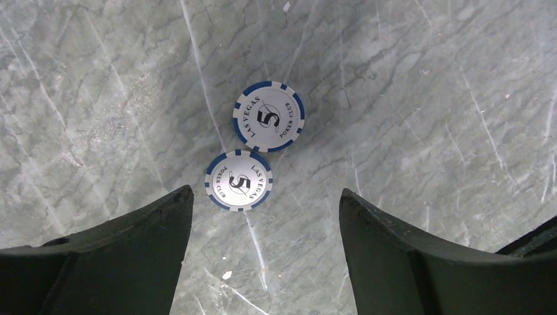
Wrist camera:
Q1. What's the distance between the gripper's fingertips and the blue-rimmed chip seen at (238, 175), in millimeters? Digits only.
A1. 26

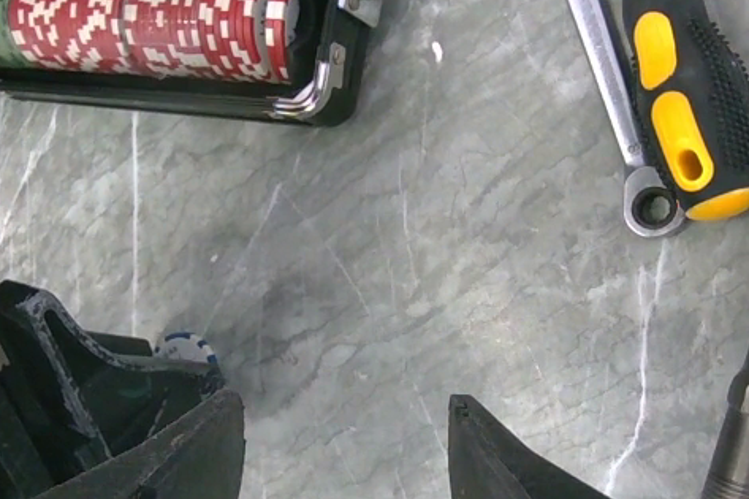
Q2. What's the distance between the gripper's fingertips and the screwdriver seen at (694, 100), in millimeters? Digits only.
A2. 130

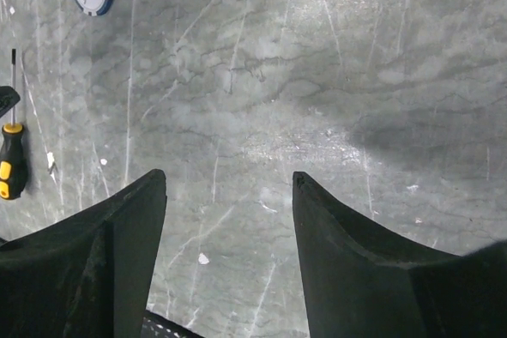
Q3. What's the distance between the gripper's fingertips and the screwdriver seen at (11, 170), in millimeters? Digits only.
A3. 289

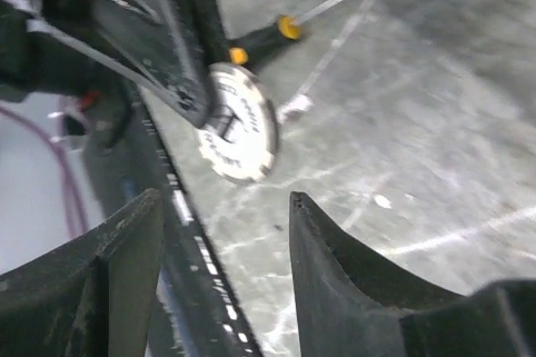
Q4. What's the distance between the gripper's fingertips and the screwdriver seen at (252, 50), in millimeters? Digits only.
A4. 173

